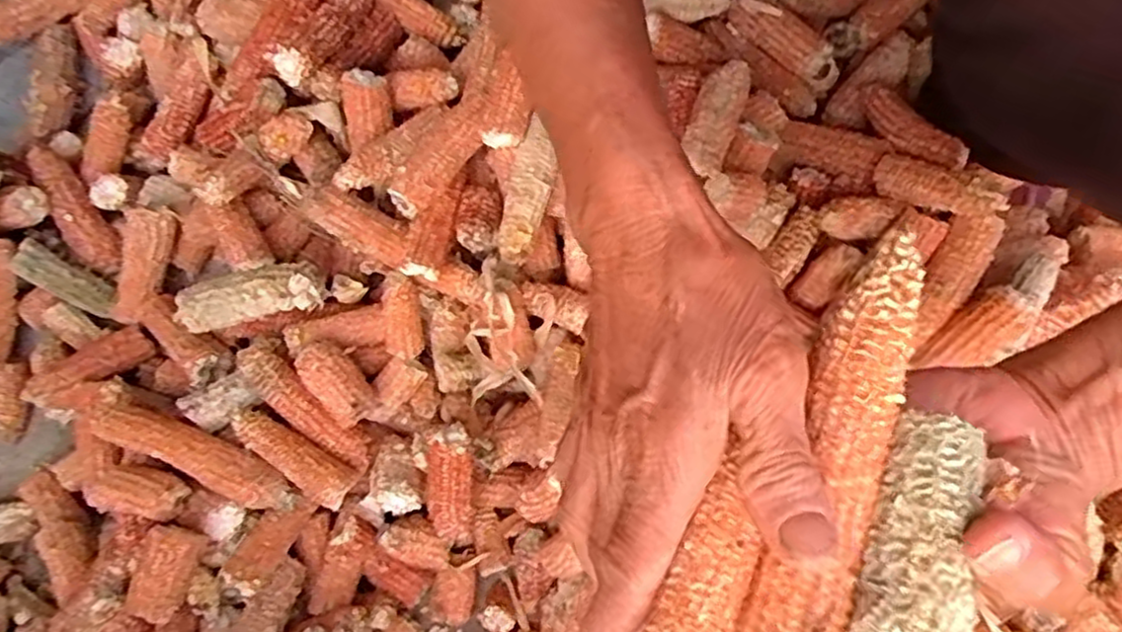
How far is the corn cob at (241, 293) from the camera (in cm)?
50.6
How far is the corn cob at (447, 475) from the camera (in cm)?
48.5
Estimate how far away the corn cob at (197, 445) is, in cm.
48.7
